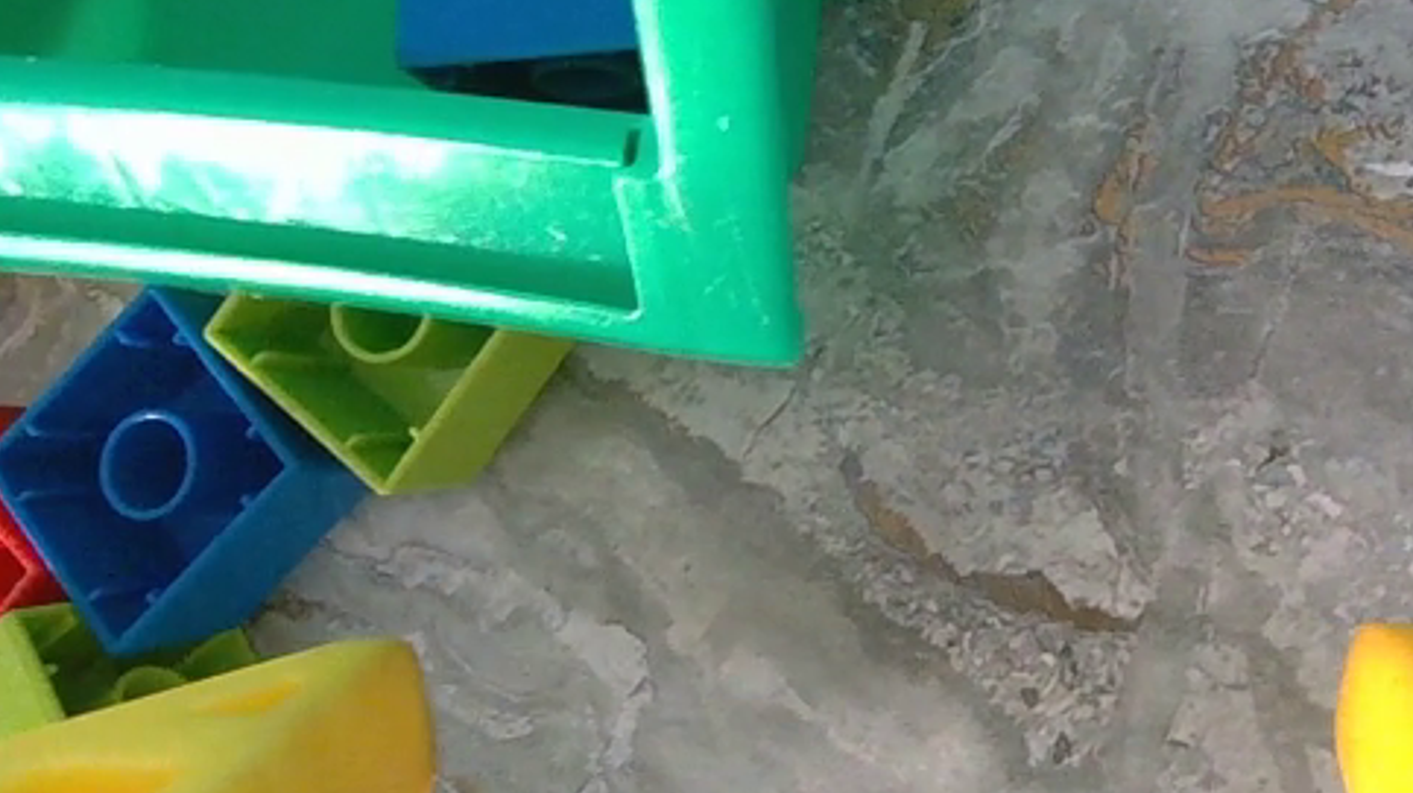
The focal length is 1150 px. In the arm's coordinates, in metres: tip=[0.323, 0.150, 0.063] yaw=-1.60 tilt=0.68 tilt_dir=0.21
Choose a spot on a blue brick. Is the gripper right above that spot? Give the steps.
Blue brick: pixel (171, 495)
Where the gripper would land: (957, 628)
Error right in the image ≈ -0.095 m
Error up in the image ≈ 0.017 m
Image right, in the arm's axes = (cos(yaw), sin(yaw)) = (cos(-1.60), sin(-1.60)) = (-0.029, -1.000)
Image up, in the arm's axes = (-sin(yaw), cos(yaw)) = (1.000, -0.029)
Move = error right · image right + error up · image up = -0.095 · (-0.029, -1.000) + 0.017 · (1.000, -0.029) = (0.020, 0.095) m
Target = tip + move = (0.323, 0.150) + (0.020, 0.095) = (0.343, 0.245) m
Distance to move = √(0.020² + 0.095²) = 0.097 m
Lined up (within 0.02 m)? 0.097 ≥ 0.02, so no
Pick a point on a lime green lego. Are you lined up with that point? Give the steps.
Lime green lego: pixel (416, 399)
Where the gripper would land: (957, 628)
Error right in the image ≈ -0.062 m
Error up in the image ≈ 0.028 m
Image right, in the arm's axes = (cos(yaw), sin(yaw)) = (cos(-1.60), sin(-1.60)) = (-0.029, -1.000)
Image up, in the arm's axes = (-sin(yaw), cos(yaw)) = (1.000, -0.029)
Move = error right · image right + error up · image up = -0.062 · (-0.029, -1.000) + 0.028 · (1.000, -0.029) = (0.030, 0.061) m
Target = tip + move = (0.323, 0.150) + (0.030, 0.061) = (0.353, 0.211) m
Distance to move = √(0.030² + 0.061²) = 0.068 m
Lined up (within 0.02 m)? 0.068 ≥ 0.02, so no
